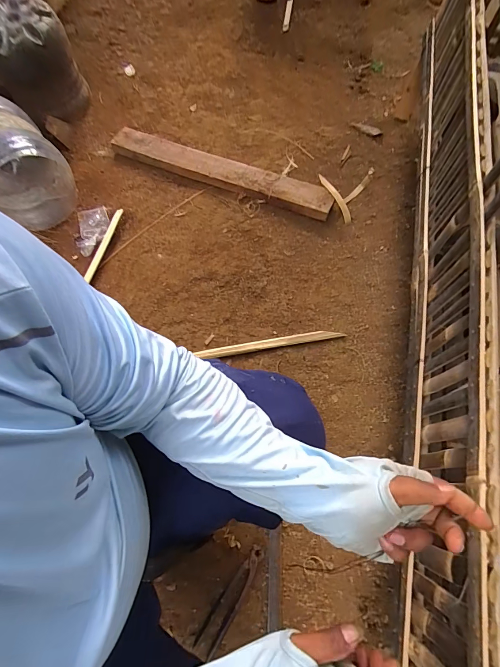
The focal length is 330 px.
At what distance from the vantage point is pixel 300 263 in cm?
94.9

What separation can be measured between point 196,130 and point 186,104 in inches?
5.44

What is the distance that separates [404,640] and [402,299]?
71.3 centimetres

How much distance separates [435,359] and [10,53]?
60.08 inches

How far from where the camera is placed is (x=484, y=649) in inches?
11.57

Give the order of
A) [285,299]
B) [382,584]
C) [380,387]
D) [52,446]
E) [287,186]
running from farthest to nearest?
[287,186] > [285,299] > [380,387] > [382,584] > [52,446]

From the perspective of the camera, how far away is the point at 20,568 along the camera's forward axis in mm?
175

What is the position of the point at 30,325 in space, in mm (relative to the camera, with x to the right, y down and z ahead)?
(-116, -4, 174)

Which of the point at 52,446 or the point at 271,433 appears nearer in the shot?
the point at 52,446

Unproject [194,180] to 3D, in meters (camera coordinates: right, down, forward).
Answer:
(-0.180, -0.489, 1.100)

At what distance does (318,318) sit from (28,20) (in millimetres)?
1393

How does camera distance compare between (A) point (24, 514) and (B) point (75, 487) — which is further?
(B) point (75, 487)

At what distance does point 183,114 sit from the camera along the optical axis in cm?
126.7

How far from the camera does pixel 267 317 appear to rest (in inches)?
34.91

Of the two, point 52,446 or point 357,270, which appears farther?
point 357,270

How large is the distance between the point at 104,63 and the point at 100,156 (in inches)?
24.89

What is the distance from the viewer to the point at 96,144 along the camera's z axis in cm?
125.0

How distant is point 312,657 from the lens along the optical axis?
0.934ft

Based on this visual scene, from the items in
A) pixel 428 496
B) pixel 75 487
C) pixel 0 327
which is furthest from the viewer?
pixel 428 496

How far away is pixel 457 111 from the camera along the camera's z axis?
0.67 metres

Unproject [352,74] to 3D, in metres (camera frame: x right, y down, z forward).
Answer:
(0.367, -0.923, 1.256)

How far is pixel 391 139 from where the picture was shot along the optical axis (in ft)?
3.67

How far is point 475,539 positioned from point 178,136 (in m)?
1.39
